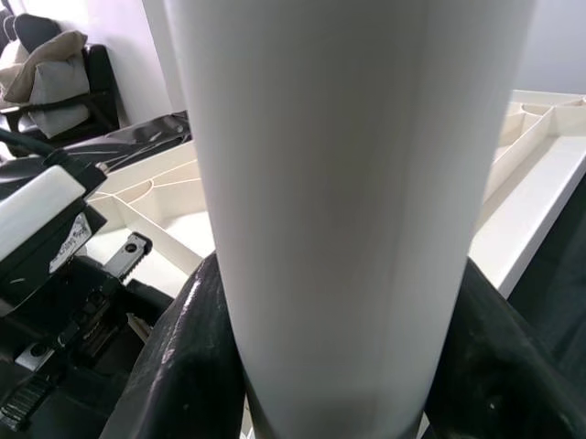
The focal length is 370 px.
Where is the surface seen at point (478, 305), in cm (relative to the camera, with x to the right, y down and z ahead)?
(3.1, 1.5, 6.0)

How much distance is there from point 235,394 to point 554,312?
19.7 centimetres

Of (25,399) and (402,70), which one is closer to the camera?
(402,70)

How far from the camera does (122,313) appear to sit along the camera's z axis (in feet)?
0.62

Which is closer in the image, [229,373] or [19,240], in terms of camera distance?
[229,373]

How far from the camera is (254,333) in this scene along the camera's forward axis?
0.06 meters

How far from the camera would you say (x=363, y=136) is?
4.6 centimetres

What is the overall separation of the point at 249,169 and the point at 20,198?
3.94 inches

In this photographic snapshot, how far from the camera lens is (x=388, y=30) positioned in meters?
0.04

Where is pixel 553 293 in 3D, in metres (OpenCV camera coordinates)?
(0.145, 0.042, 0.202)

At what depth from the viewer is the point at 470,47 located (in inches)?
1.67

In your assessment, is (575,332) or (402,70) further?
(575,332)

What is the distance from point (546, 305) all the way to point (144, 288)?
0.704 feet

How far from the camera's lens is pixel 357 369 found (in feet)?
0.18

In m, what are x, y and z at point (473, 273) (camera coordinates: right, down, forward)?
(0.033, 0.010, 0.067)

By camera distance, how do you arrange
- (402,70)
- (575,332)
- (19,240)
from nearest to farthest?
(402,70)
(19,240)
(575,332)

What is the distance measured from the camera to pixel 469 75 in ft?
0.15

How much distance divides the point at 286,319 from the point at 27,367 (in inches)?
6.32

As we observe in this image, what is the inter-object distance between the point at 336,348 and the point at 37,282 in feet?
0.37

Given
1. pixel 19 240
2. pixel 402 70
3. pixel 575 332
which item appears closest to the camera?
pixel 402 70

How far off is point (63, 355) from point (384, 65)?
0.18 m

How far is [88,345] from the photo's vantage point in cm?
16.9

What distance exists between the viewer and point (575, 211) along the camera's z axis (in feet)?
0.85
